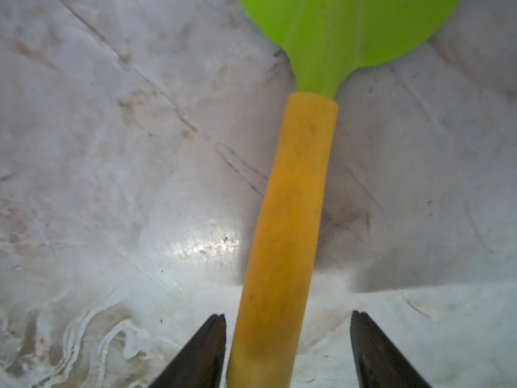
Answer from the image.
Input: is the yellow handle seen at (249, 375) on the gripper's right side
Output: no
